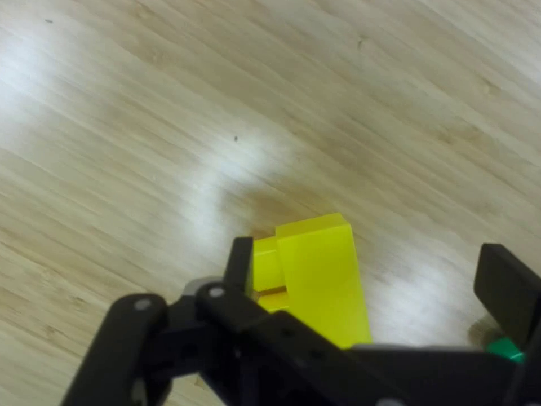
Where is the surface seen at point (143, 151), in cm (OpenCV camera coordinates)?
(-6.7, -2.8, 22.6)

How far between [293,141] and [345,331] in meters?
0.103

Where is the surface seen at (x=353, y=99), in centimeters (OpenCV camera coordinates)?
(4.5, -5.5, 21.9)

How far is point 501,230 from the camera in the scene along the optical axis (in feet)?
0.762

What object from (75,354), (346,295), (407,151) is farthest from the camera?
(75,354)

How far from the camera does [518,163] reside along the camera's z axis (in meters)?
0.225

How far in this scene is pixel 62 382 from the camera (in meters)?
0.252

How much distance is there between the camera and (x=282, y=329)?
0.092 m

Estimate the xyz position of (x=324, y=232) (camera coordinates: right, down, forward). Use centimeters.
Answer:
(2.6, 1.4, 19.7)

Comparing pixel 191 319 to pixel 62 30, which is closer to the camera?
pixel 191 319

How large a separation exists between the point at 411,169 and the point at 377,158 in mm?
21

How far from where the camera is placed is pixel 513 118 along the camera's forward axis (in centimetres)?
22.0

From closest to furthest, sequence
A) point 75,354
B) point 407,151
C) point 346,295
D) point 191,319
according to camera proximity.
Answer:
1. point 191,319
2. point 346,295
3. point 407,151
4. point 75,354

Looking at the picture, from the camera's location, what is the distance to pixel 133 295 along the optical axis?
4.30 inches

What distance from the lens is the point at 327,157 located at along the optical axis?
0.225 metres

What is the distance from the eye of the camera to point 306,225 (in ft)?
0.710

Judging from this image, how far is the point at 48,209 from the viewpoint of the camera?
0.232 meters

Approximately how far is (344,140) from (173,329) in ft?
0.484

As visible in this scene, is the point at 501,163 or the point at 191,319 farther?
the point at 501,163

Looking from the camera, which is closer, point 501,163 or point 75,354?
point 501,163

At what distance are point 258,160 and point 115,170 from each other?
0.077 m

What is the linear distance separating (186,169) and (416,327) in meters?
0.163

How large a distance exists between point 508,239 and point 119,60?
0.236 meters
